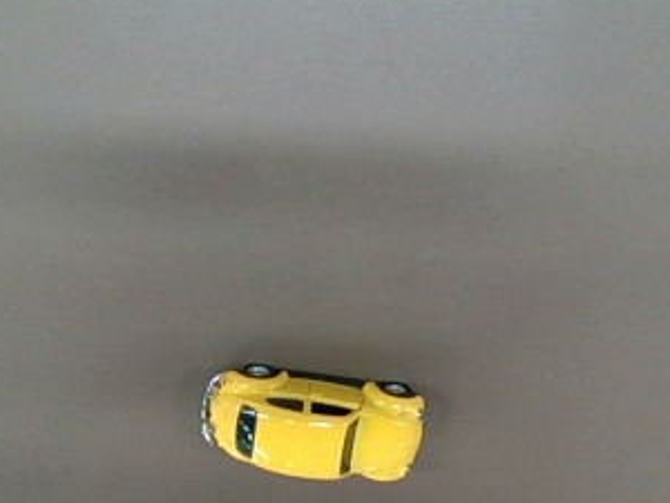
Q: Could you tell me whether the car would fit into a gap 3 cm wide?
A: no
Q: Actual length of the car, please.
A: approximately 10.9 cm
